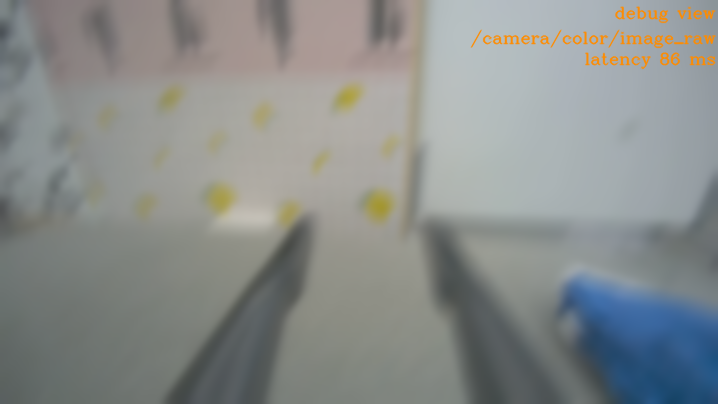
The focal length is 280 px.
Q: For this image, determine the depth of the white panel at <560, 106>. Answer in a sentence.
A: The depth of the white panel at <560, 106> is 91 cm.
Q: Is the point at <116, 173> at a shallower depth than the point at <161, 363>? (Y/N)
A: N
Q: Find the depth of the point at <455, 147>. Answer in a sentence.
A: The point at <455, 147> has a depth from the camera of 101 cm.
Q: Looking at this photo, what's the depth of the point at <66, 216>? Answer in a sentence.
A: The point at <66, 216> sits 118 cm from the camera.
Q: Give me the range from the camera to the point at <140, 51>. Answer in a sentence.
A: Along the camera's viewing axis, the point at <140, 51> is 85 cm out.
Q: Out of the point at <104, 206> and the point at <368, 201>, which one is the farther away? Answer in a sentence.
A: Measured from the camera, the farther of the point at <104, 206> and the point at <368, 201> is the point at <104, 206>.
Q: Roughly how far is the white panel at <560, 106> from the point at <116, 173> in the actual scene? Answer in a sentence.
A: The estimated distance from the point at <116, 173> to the white panel at <560, 106> is 163 cm.
